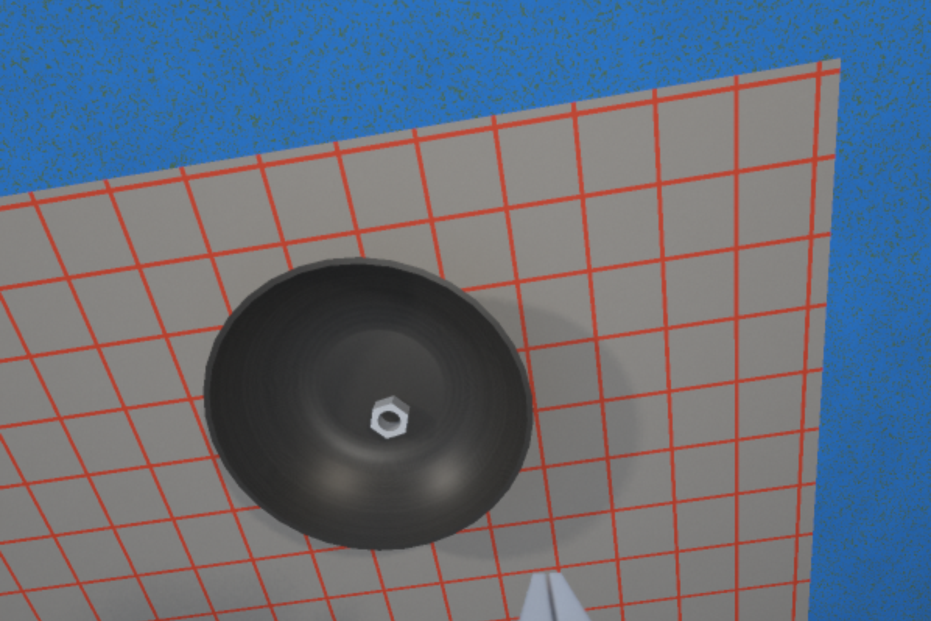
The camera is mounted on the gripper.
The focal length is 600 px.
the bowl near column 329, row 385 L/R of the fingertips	left
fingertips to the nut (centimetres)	23
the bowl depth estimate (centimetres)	33
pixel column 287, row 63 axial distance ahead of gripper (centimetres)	22
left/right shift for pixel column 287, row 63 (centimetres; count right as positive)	-10
